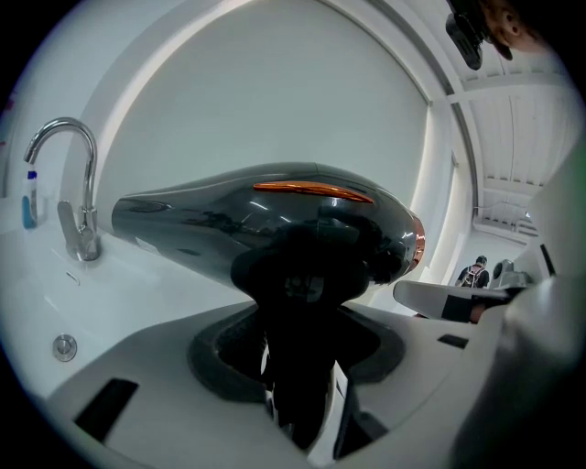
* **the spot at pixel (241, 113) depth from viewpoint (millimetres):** 334
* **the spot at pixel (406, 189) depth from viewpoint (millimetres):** 706
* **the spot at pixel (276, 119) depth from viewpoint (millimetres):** 375
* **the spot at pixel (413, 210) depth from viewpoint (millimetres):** 771
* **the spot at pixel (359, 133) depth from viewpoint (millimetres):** 492
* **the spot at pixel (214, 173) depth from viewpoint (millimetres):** 359
